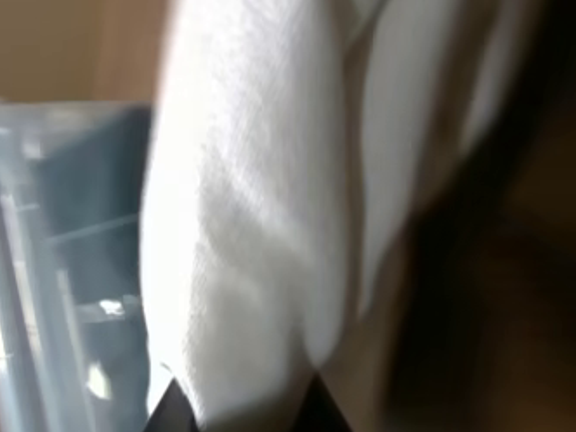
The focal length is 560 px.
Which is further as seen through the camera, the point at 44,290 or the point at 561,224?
the point at 44,290

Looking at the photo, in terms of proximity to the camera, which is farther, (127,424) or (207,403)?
(127,424)

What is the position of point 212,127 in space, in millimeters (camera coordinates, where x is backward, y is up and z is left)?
(-86, 14, 12)

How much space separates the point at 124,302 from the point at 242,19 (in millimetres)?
249

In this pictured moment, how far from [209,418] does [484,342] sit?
8.3cm

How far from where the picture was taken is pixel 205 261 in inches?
3.37

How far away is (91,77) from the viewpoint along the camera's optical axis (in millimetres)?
799

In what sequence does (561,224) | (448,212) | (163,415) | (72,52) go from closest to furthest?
1. (163,415)
2. (561,224)
3. (448,212)
4. (72,52)

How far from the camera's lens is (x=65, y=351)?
0.292 m

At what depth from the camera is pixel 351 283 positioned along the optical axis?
0.086 m

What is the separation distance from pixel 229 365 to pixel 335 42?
0.049 metres

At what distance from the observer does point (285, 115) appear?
0.271 ft

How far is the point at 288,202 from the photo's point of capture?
0.275 feet

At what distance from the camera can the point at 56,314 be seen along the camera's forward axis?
29.2 centimetres

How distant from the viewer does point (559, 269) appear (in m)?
0.112

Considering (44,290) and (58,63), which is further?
(58,63)

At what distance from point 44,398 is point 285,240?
0.835 ft

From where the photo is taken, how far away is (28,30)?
1.968 feet

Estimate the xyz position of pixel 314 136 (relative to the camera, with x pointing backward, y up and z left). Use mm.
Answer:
(-82, 12, -4)

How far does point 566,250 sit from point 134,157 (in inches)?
9.85

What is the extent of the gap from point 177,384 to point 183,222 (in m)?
0.024

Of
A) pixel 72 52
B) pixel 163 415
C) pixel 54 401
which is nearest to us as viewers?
pixel 163 415

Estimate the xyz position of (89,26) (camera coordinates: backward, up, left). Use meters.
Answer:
(-0.635, 0.221, 0.232)
